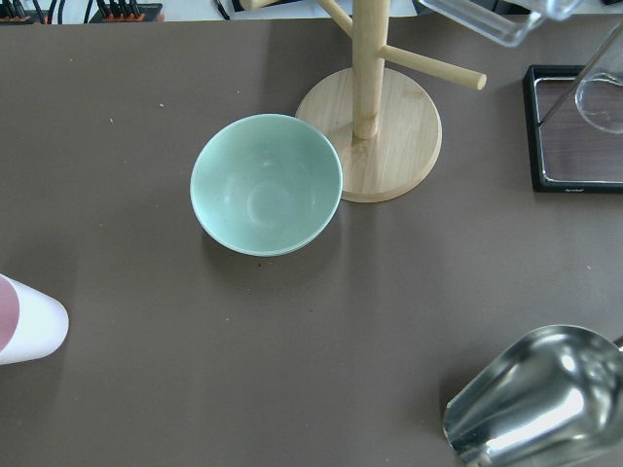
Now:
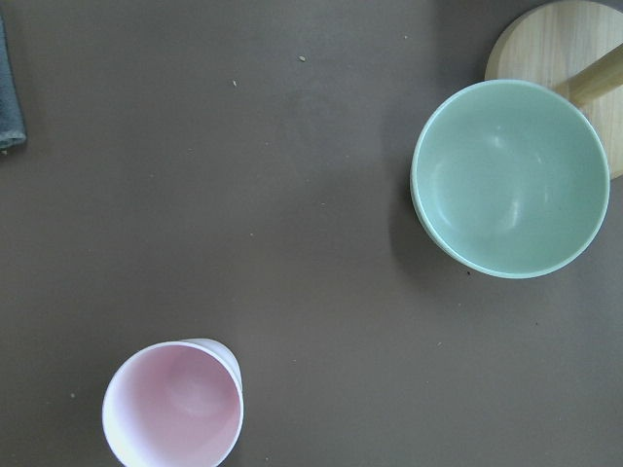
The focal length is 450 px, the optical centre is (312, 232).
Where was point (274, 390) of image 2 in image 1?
[93, 344]
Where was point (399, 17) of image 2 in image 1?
[236, 79]
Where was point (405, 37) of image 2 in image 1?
[238, 92]
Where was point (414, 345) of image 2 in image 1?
[206, 319]
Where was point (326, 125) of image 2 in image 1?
[170, 151]
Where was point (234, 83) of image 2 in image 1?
[111, 120]
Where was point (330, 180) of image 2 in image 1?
[165, 189]
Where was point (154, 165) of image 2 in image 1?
[45, 174]
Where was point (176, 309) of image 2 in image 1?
[36, 276]
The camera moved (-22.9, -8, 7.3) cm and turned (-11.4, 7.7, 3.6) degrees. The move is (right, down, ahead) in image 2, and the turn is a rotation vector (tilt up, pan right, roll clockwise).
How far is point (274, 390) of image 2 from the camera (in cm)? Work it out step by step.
Match in image 1: (93, 344)
Lens distortion: small
With the camera's turn undone = (93, 344) rotated by (11.4, -7.7, -3.6) degrees = (27, 273)
Shift in x = 27 - 274 = -247 px
Pixels from centre = 27 - 312 = -285 px
Depth = (focal length · move right - pixels from centre · move ahead) / shift = (450 · (-22.9) - (-285) · 7.3) / (-247) = (-10305 - (-2080.5)) / (-247) = -8224.5 / (-247) = 33.3 cm
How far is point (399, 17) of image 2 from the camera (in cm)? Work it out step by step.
Match in image 1: (236, 79)
Lens distortion: small
With the camera's turn undone = (236, 79) rotated by (11.4, -7.7, -3.6) degrees = (147, -30)
Shift in x = 147 - 399 = -252 px
Pixels from centre = 147 - 312 = -165 px
Depth = (focal length · move right - pixels from centre · move ahead) / shift = (450 · (-22.9) - (-165) · 7.3) / (-252) = (-10305 - (-1204.5)) / (-252) = -9100.5 / (-252) = 36.1 cm
